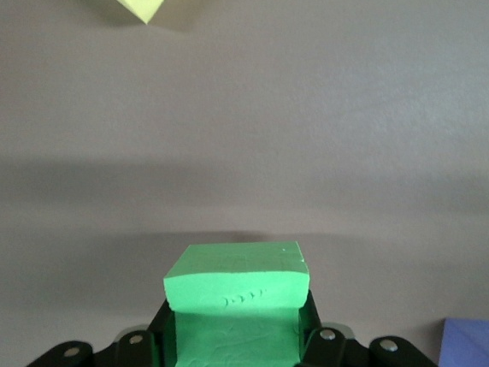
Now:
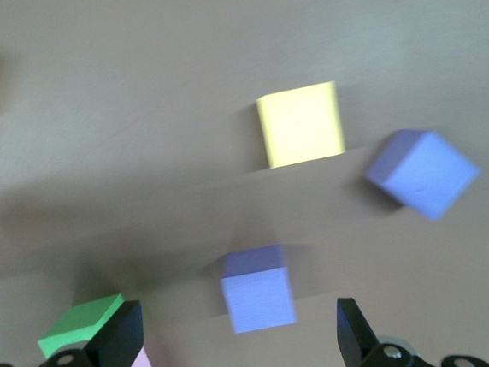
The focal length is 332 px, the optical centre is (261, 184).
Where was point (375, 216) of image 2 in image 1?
out of view
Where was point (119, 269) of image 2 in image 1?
hidden
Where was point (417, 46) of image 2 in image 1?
out of view
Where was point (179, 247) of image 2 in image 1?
[387, 293]
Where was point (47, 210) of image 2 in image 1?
[222, 189]
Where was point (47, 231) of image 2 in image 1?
[210, 220]
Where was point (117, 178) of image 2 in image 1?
[340, 172]
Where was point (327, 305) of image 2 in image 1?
out of view
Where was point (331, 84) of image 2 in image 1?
out of view
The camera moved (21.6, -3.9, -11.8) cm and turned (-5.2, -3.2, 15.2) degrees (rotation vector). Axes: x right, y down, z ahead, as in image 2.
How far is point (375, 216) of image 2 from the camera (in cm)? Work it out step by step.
Same point in image 1: out of view, so can't triangulate
Depth by eye: about 36.5 cm
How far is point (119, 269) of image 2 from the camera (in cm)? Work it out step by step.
Same point in image 1: hidden, so can't triangulate
Depth by eye: about 36.9 cm
